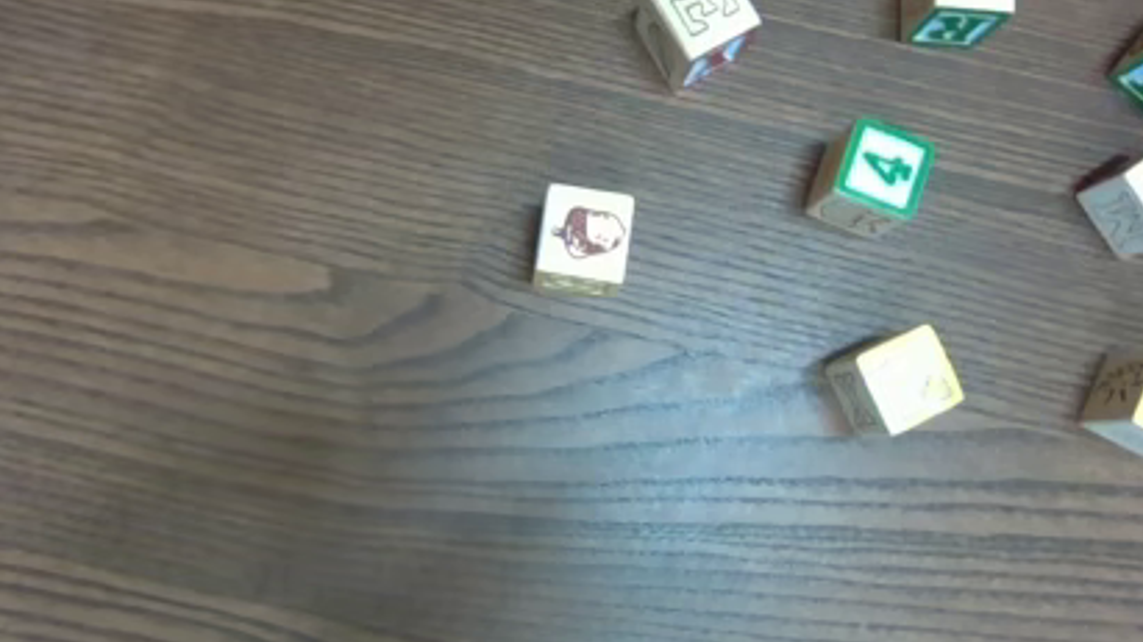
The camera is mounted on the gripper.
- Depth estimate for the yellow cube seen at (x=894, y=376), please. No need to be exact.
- Roughly 12 in
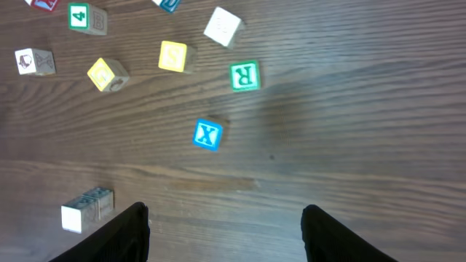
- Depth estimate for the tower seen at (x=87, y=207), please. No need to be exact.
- Roughly 12 in
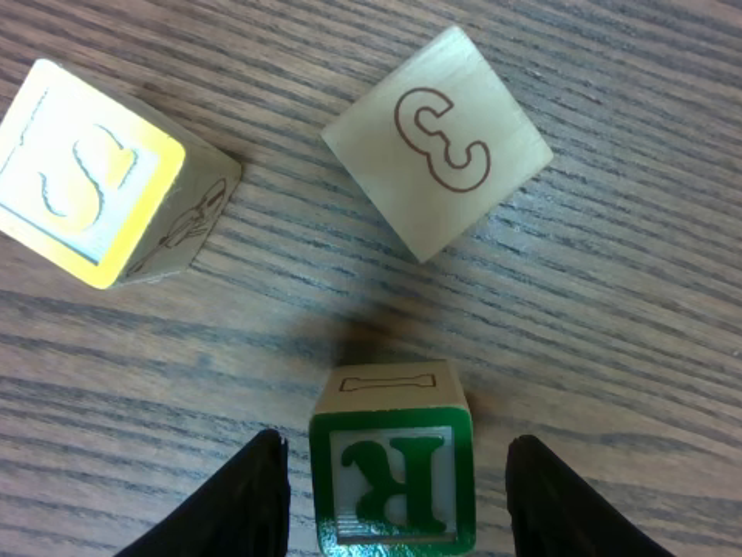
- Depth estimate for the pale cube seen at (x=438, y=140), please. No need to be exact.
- Roughly 3 in
